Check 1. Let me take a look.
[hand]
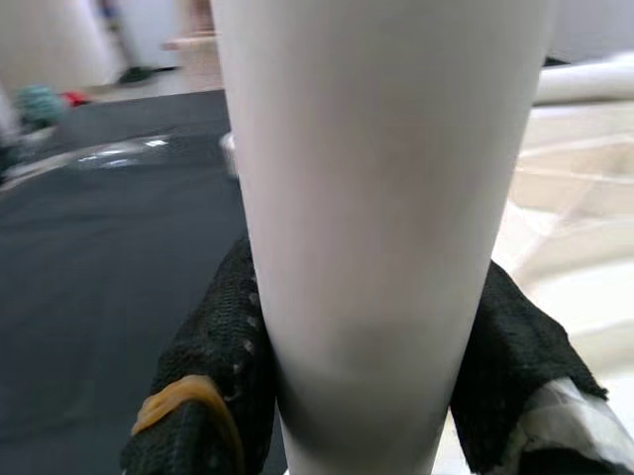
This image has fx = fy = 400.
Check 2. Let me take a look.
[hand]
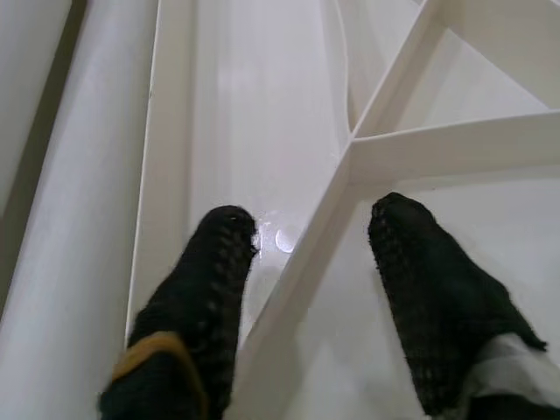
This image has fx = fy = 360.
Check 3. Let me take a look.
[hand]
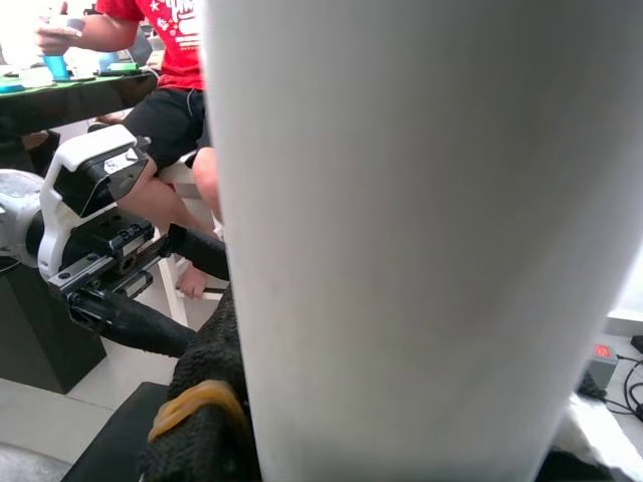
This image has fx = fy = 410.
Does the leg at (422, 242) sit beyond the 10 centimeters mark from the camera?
No
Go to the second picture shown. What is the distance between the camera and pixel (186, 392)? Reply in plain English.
Approximately 6.4 centimeters.
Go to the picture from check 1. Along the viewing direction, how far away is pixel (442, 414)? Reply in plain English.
About 6.7 centimeters from the camera.
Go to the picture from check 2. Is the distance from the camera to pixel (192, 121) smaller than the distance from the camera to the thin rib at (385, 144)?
No
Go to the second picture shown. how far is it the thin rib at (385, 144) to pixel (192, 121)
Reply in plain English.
The distance is about 11.1 centimeters.
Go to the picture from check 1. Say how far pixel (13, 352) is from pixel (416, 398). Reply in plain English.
Somewhere around 27.2 centimeters.
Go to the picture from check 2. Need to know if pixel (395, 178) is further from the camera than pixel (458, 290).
Yes
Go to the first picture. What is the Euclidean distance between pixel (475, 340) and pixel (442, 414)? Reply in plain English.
I get 1.4 centimeters.
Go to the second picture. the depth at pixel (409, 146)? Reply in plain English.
Around 12.3 centimeters.
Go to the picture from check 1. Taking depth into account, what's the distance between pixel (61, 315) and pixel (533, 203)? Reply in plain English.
I'd say 35.7 centimeters.
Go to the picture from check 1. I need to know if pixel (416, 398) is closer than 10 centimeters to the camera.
Yes
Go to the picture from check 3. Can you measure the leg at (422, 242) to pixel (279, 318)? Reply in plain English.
Roughly 2.5 centimeters in a straight line.
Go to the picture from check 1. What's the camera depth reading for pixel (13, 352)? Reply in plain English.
24.0 centimeters.
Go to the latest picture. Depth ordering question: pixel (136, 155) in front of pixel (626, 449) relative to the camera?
No
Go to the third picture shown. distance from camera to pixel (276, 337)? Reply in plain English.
About 6.3 centimeters.
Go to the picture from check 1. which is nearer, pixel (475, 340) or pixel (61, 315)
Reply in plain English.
Looks like pixel (475, 340).
